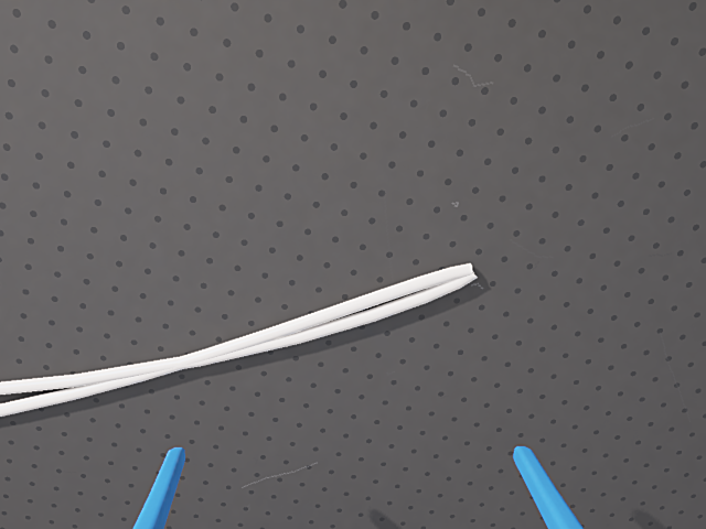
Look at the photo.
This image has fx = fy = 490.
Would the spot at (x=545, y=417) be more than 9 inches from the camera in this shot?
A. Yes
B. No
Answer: B
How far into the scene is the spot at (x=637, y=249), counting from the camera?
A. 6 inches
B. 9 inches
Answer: A
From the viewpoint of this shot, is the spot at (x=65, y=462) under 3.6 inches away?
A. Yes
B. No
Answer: B
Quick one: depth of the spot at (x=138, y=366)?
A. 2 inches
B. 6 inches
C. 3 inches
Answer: B
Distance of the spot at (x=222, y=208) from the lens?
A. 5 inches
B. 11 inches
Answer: A
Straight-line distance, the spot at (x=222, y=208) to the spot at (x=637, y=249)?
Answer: 5 inches
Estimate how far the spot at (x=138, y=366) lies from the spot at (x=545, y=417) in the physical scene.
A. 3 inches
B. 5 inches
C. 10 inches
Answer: B
